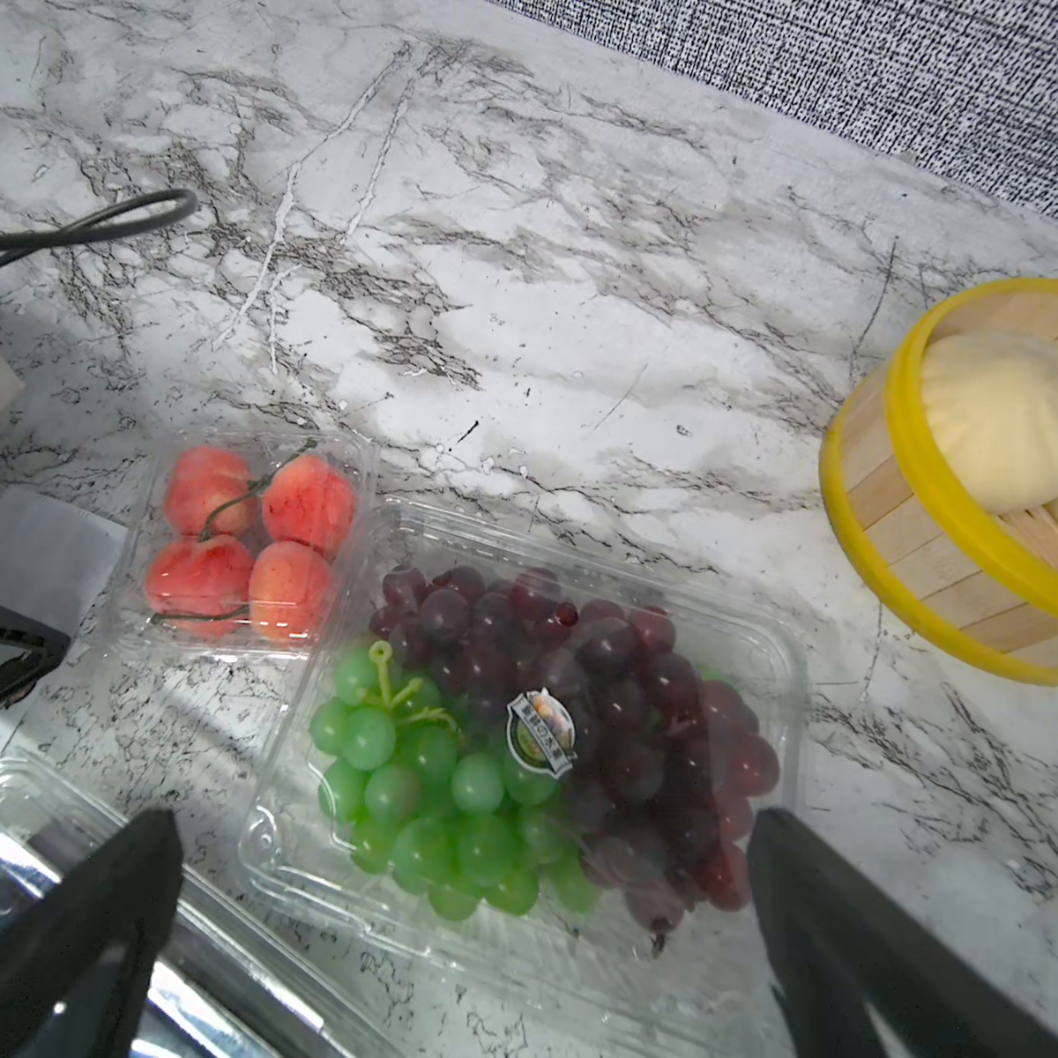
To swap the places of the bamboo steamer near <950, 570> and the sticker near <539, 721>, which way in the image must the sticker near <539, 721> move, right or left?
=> Right.
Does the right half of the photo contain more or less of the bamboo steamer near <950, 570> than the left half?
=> More.
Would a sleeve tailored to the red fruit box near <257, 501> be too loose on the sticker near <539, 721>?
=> Yes.
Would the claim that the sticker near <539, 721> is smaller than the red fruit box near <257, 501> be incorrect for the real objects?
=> No.
